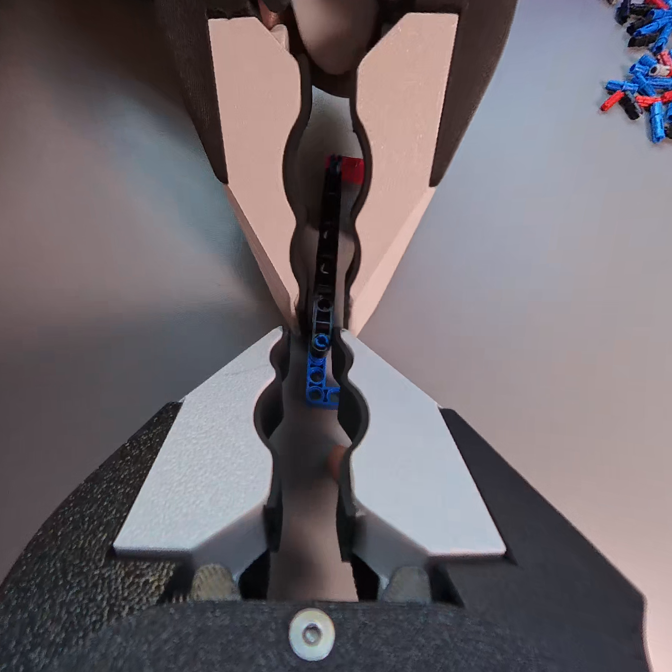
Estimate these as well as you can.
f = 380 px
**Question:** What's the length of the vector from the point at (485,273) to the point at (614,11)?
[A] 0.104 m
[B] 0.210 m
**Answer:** B

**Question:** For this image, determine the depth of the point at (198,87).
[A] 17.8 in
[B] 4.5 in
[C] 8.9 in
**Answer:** B

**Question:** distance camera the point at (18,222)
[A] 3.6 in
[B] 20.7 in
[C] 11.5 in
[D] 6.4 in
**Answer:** D

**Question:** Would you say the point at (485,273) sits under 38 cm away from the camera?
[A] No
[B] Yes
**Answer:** B

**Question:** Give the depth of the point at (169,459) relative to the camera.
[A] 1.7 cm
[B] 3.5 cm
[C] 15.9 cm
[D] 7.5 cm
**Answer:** D

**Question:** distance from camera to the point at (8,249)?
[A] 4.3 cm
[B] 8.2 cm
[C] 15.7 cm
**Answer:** C

